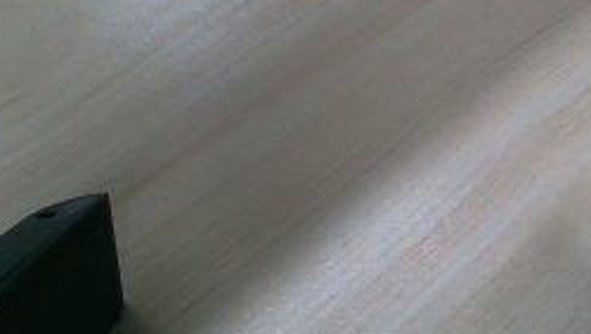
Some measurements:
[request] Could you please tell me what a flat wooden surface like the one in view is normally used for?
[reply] A surface like this is normally used for placing things on or working on.
[request] How far into the scene is the wooden table at pixel (346, 72), counting from the camera in cm? Digits only.
[reply] 14.8
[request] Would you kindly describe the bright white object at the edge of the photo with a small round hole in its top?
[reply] The object with the small round hole is actually black, not white.
[request] How far does the camera sit from the spot at (1, 202) in cm? Digits only.
[reply] 13.1
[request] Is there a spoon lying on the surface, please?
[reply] No, there is no spoon in view.
